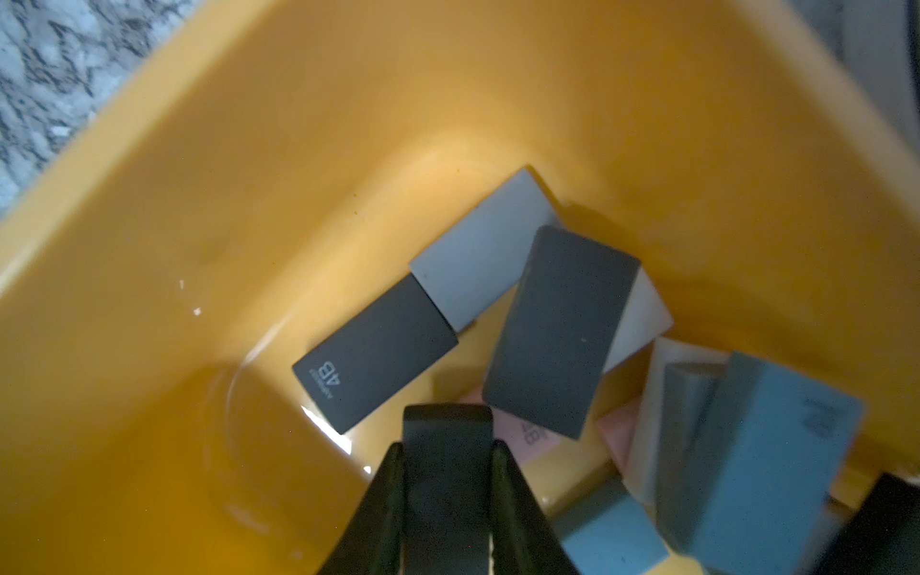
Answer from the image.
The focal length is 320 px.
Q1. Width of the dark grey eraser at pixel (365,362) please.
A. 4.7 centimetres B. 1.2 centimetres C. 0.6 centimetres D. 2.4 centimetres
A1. D

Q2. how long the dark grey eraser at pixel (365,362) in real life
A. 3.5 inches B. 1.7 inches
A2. B

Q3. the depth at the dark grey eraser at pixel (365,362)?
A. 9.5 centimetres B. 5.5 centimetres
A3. A

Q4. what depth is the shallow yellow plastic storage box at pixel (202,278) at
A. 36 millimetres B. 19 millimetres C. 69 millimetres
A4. C

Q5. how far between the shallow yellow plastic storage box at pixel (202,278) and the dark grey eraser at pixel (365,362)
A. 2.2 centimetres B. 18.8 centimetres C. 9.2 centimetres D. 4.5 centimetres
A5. D

